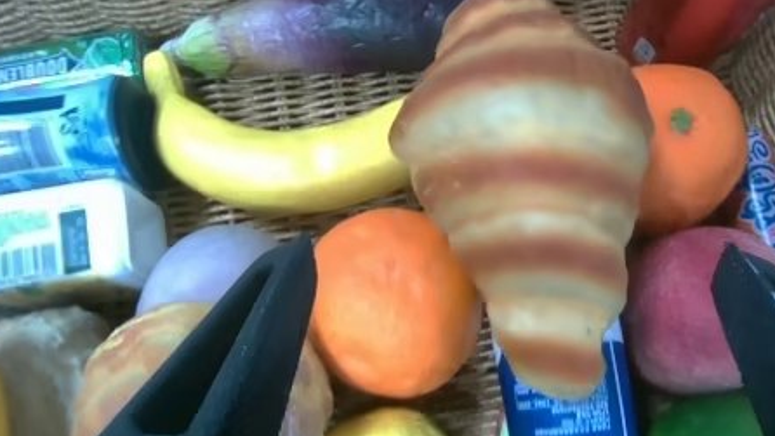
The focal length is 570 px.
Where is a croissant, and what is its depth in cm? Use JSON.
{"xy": [529, 178], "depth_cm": 16.4}
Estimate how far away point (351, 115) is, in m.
0.29
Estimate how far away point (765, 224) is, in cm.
25.5
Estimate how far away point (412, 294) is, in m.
0.19
